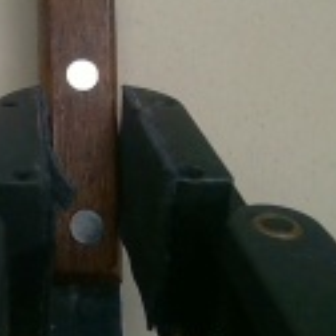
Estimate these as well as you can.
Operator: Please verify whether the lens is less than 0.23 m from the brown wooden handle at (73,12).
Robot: yes
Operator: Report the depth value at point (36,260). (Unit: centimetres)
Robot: about 7.4 cm
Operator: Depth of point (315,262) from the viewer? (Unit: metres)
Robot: about 0.072 m
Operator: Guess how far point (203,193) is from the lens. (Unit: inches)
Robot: about 3.0 in
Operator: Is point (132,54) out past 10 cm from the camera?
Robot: yes
